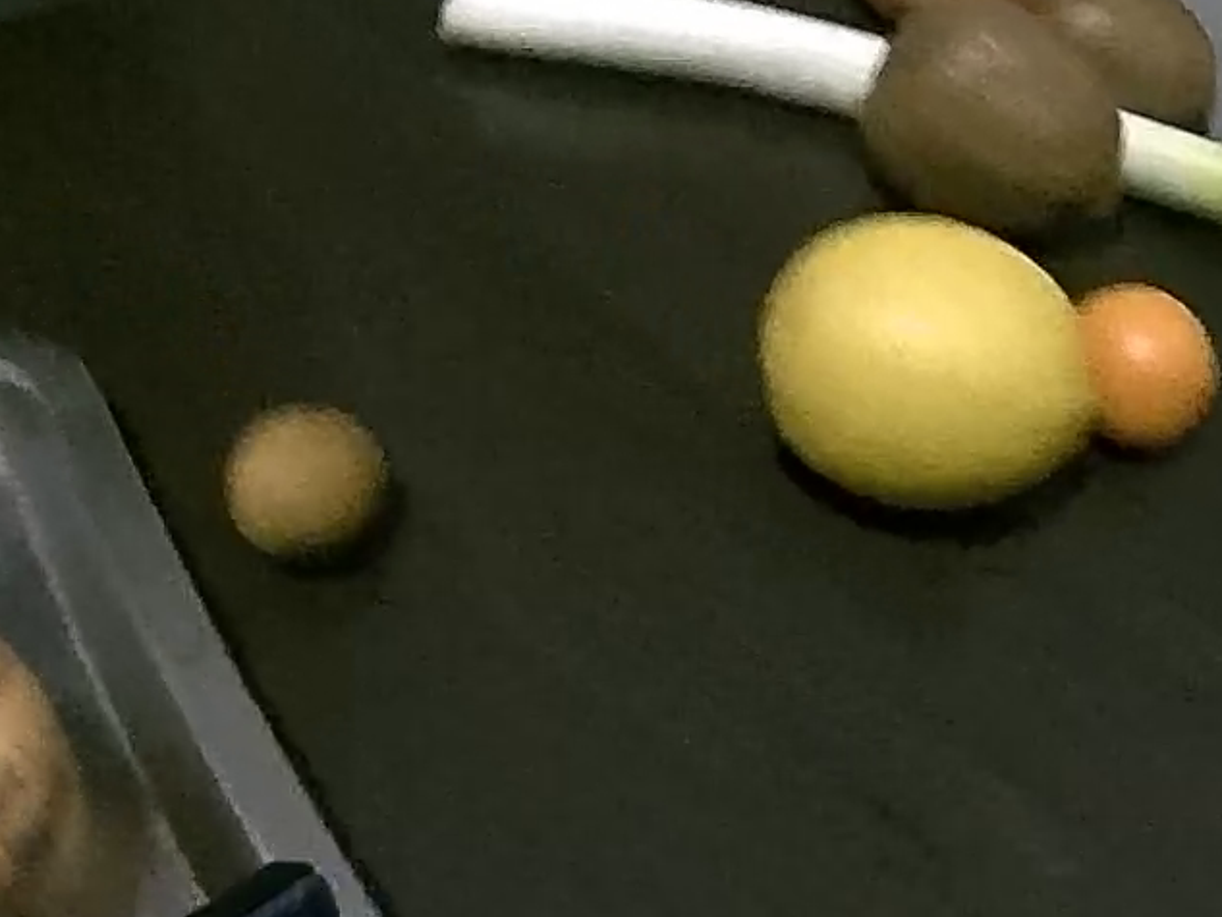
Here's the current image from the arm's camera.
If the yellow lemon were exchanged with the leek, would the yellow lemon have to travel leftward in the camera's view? Yes
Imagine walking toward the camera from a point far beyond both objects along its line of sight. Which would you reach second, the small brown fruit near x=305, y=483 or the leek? The small brown fruit
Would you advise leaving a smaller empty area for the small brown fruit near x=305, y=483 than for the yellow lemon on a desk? Yes
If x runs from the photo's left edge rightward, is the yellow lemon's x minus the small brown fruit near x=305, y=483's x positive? Yes
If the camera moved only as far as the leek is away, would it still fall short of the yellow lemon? No
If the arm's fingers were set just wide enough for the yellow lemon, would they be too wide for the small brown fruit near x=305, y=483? Yes
